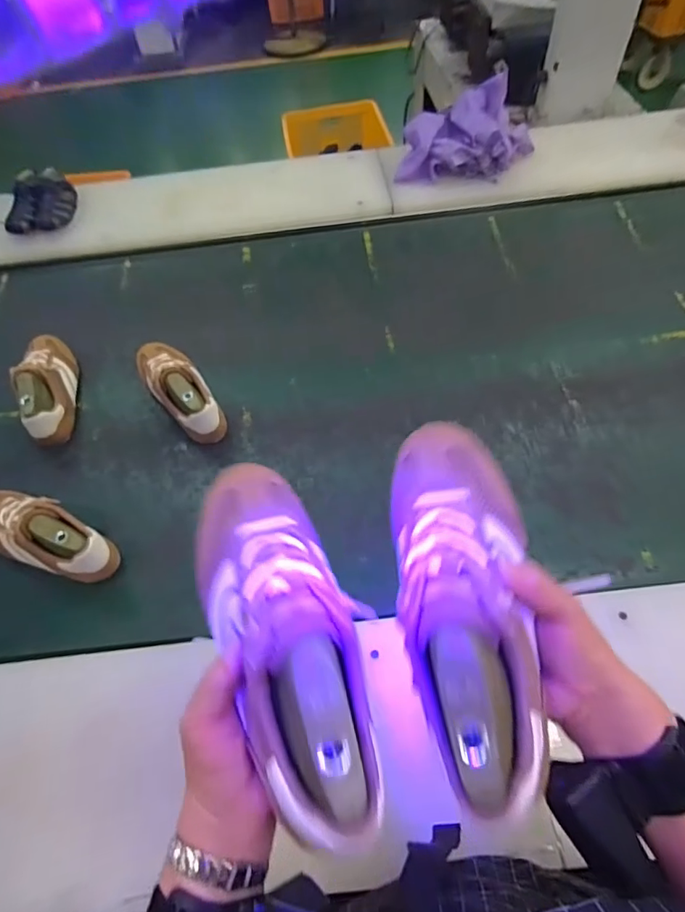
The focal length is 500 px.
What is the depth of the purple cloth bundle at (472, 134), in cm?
109.7
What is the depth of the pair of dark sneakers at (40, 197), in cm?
108.4
